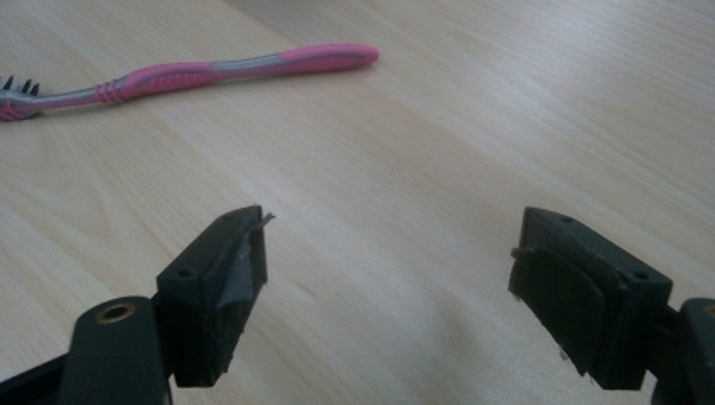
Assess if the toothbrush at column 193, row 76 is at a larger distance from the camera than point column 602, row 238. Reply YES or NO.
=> YES.
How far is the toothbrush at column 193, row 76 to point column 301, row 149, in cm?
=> Around 6.3cm.
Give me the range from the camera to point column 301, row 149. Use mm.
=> Around 161mm.
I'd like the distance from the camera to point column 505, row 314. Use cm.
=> Around 13.0cm.
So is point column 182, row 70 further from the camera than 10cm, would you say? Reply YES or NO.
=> YES.
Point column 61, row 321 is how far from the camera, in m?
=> Around 0.121m.
